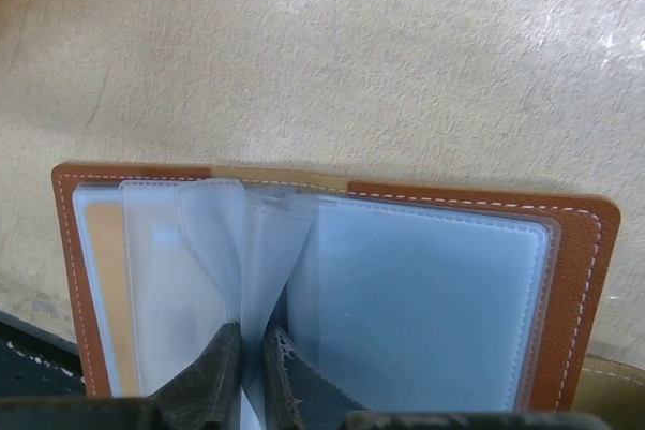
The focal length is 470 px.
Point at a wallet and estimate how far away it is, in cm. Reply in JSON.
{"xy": [429, 284], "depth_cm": 11.8}
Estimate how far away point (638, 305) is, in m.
0.115
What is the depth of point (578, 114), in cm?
10.4
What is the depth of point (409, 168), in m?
0.121
